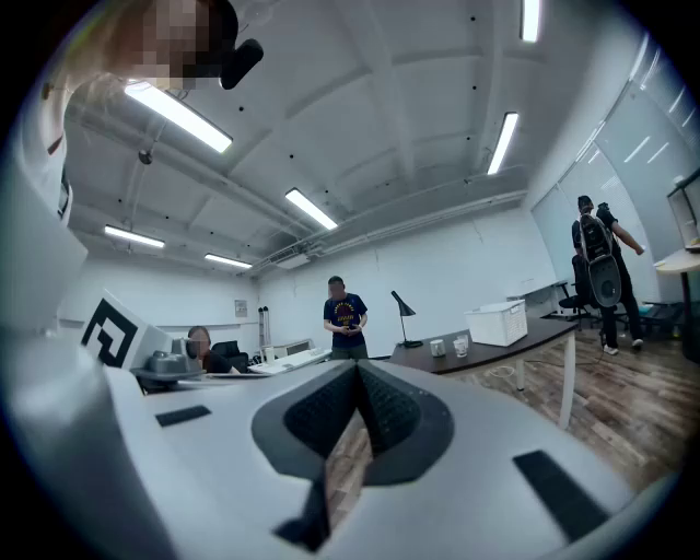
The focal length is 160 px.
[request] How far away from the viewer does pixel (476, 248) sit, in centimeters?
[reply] 308.8 centimeters
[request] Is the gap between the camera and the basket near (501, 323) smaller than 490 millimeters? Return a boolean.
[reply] False
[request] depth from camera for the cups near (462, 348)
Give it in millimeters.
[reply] 792 millimeters
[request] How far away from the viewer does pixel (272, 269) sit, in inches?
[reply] 201.8 inches
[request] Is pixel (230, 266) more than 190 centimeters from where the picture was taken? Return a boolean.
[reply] True
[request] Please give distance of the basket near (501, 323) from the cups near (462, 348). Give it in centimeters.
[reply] 25.7 centimeters
